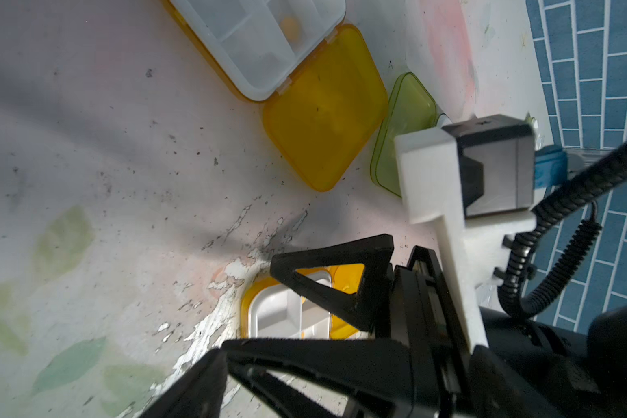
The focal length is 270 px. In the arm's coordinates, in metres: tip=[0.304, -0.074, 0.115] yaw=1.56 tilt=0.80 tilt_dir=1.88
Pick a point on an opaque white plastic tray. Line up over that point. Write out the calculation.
Opaque white plastic tray: at (232, 1)
Spot straight below the gripper: (228, 254)
Error right in the picture ≈ 0.015 m
Error up in the picture ≈ 0.130 m
Picture right, in the arm's axes = (cos(yaw), sin(yaw)) = (cos(1.56), sin(1.56)) = (0.011, 1.000)
Picture up, in the arm's axes = (-sin(yaw), cos(yaw)) = (-1.000, 0.011)
Move = error right × picture right + error up × picture up = 0.015 × (0.011, 1.000) + 0.130 × (-1.000, 0.011) = (-0.130, 0.016) m
New position = tip + move = (0.304, -0.074) + (-0.130, 0.016) = (0.174, -0.058) m
Distance to move = √((-0.130)² + 0.016²) = 0.131 m
Lined up already (within 0.02 m)? 0.131 ≥ 0.02, so no
